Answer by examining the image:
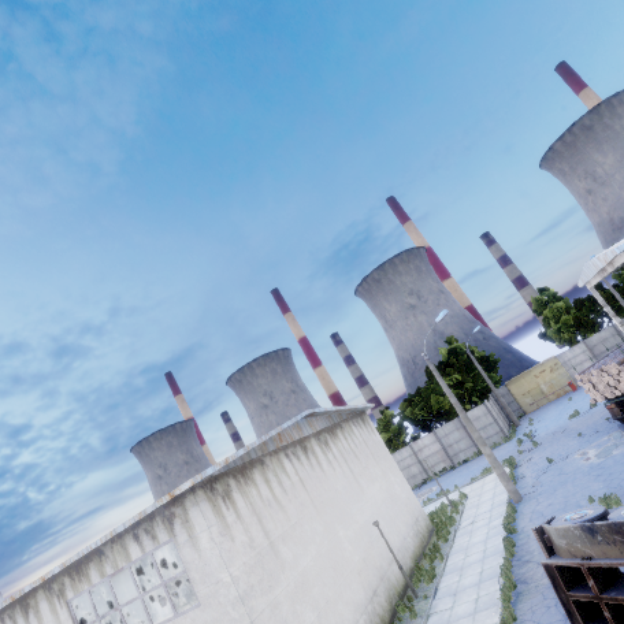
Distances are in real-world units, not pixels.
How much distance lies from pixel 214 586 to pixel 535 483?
18211 mm

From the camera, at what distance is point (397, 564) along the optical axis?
18.0 meters

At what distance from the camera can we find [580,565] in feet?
29.3

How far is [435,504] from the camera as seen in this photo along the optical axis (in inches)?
1217

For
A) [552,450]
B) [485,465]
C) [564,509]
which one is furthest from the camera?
[485,465]

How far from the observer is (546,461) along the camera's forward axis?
25.7m

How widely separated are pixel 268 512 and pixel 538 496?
1423 cm

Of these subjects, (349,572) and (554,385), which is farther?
(554,385)

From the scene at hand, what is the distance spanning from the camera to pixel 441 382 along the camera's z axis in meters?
23.8

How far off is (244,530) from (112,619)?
3206 centimetres

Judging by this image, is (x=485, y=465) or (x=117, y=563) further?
(x=485, y=465)

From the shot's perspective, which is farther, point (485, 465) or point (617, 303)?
point (617, 303)

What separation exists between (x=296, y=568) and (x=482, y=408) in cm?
3048

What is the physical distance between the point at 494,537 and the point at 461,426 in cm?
2247

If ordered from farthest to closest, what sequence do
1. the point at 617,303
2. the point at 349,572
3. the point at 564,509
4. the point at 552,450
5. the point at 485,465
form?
1. the point at 617,303
2. the point at 485,465
3. the point at 552,450
4. the point at 564,509
5. the point at 349,572

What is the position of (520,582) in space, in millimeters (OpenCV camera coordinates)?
(7048, 9194, 14247)

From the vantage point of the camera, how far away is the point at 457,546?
2056cm

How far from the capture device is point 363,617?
15434 millimetres

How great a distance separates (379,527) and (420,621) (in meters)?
4.98

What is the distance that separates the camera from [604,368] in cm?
2292

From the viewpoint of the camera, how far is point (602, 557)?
28.6 ft

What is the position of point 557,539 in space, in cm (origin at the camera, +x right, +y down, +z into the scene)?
(558, 523, 962)

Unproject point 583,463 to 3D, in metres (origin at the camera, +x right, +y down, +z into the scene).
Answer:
(13.94, 7.87, 21.88)
